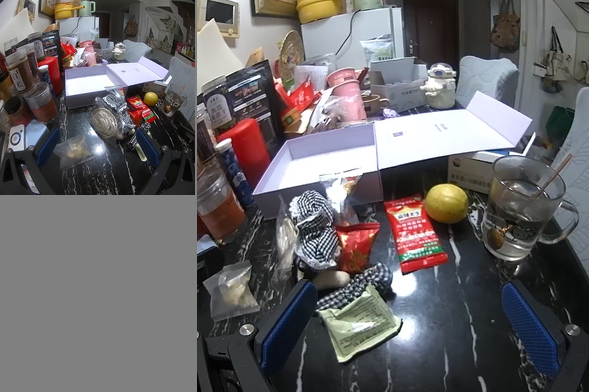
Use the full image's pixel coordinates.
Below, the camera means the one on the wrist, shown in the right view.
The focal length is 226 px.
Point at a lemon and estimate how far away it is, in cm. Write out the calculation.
Position in the image: (447, 203)
Edge pixels: (424, 200), (468, 207)
Apparent span = sqrt((468 - 424)**2 + (207 - 200)**2) = 45 px
Physical span ~ 6.0 cm
Distance = focal length * physical span / apparent span = 226 * 6.0 / 45 = 30.1 cm
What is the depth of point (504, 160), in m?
0.242
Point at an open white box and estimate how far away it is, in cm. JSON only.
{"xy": [311, 162], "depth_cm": 47.9}
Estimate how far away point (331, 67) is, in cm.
57.9
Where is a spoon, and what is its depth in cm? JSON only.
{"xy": [498, 238], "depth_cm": 24.9}
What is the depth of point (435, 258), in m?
0.273
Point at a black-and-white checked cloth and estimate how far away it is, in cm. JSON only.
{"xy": [316, 227], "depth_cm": 24.1}
